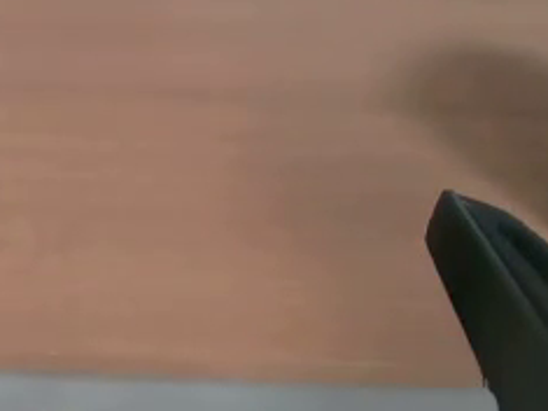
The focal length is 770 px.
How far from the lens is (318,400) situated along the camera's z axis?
0.458m

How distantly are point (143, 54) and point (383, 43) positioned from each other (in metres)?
0.224

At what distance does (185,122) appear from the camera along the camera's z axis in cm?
58.6

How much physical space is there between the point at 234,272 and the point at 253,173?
10.3cm

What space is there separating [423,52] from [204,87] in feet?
0.722

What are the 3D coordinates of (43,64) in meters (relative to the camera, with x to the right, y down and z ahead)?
(-0.194, -0.121, 0.627)

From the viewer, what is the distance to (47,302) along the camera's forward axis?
41.8 cm

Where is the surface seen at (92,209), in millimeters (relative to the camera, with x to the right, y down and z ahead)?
(-119, 1, 488)

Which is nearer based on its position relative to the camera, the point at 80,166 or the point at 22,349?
the point at 22,349

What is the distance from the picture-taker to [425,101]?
665 millimetres

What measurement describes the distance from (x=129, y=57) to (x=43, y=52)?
0.075 metres

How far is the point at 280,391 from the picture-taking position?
0.448m

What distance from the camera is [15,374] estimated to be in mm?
383

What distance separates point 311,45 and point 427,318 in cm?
33.7

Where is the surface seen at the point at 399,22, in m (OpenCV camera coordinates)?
(0.114, -0.175, 0.788)

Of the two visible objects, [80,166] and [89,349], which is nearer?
[89,349]

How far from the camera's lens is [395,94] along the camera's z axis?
0.669m

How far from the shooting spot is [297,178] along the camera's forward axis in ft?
1.805

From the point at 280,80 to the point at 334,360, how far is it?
303 millimetres

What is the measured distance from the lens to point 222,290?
450mm
